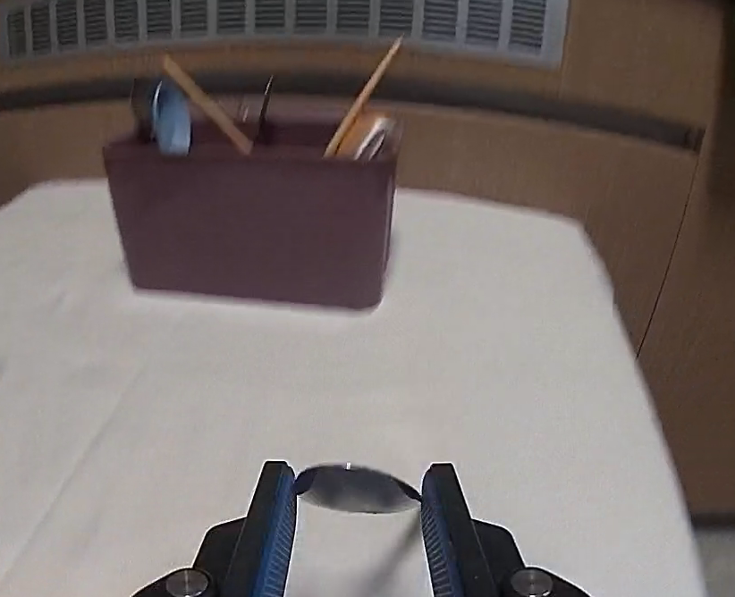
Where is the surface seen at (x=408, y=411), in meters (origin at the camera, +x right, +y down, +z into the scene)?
(0.021, 0.058, 0.278)

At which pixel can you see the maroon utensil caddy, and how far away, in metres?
[255,233], 0.330 metres

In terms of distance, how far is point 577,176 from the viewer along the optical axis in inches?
19.08

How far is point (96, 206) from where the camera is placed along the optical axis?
1.625ft

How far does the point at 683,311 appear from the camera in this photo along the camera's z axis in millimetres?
531

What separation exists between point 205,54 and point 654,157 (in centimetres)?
43.5

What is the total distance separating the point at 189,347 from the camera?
0.32 m

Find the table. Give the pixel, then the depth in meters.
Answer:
(201, 358), 0.308 meters

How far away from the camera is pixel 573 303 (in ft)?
1.23

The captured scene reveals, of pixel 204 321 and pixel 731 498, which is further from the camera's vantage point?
pixel 731 498

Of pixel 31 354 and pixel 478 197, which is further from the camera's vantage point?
pixel 478 197

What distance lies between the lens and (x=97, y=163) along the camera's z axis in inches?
21.48

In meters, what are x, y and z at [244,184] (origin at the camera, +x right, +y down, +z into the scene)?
(-0.071, -0.067, 0.312)

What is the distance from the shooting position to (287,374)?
29.9cm

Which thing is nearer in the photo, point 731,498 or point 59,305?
point 59,305

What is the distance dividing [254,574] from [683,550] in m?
0.22

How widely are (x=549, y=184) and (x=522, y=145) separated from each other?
4.6cm

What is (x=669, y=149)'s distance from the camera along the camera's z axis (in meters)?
0.46

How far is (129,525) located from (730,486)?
809 mm

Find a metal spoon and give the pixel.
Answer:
[358, 491]
